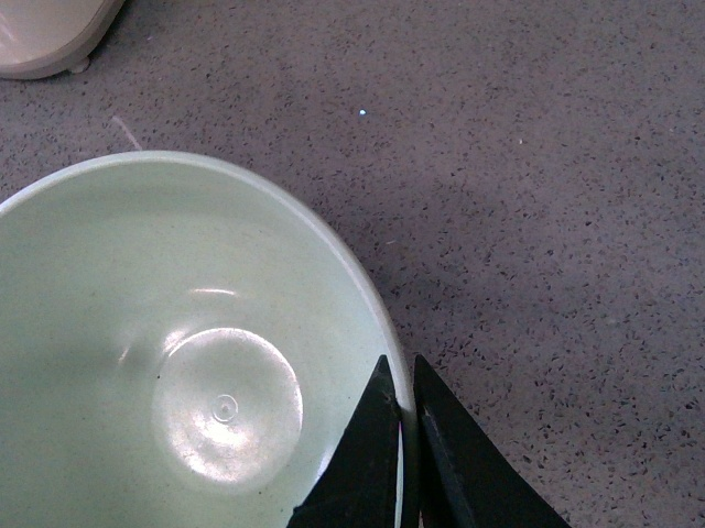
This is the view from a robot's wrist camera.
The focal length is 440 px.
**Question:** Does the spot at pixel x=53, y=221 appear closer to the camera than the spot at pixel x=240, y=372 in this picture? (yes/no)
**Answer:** Yes

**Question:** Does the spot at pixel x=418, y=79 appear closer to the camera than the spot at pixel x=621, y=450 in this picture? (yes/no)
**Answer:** No

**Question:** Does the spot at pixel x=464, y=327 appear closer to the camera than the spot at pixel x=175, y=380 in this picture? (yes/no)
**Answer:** No

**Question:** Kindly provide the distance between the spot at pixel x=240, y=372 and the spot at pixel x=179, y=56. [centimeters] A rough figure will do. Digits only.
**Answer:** 19

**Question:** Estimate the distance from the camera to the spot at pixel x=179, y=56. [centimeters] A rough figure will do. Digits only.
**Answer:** 24

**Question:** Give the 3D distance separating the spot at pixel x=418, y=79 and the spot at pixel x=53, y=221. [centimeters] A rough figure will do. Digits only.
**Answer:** 18

